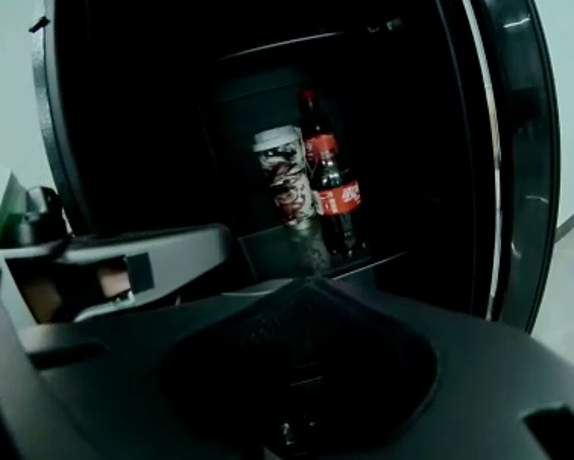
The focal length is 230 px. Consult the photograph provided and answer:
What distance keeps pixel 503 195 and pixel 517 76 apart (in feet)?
0.337

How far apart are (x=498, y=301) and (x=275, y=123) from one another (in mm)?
452

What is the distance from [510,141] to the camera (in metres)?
0.121

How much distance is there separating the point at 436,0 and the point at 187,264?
26.0cm

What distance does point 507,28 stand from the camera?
0.075 meters

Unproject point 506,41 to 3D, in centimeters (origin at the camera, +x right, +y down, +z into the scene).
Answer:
(15.7, -12.5, 8.2)

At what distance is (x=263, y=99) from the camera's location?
39.8 cm

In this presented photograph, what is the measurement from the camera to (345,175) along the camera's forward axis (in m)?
0.262

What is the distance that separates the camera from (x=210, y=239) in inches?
4.95

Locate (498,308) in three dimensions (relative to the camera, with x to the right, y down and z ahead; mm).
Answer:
(236, 107, 205)

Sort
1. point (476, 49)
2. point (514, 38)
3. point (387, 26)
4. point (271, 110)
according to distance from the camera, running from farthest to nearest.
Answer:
point (271, 110) → point (387, 26) → point (476, 49) → point (514, 38)

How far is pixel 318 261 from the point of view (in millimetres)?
454

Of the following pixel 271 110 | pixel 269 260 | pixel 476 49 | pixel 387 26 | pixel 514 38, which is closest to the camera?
pixel 514 38

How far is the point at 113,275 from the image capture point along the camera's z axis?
0.320 feet

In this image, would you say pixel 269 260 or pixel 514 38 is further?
pixel 269 260

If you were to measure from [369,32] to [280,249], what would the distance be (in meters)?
0.403

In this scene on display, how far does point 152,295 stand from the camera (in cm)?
10.6

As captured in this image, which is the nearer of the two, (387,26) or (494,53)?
(494,53)

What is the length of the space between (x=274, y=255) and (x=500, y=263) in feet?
1.257

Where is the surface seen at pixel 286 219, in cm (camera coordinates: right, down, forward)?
(-0.2, -1.9, 43.3)

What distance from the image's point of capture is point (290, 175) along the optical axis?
0.381 m
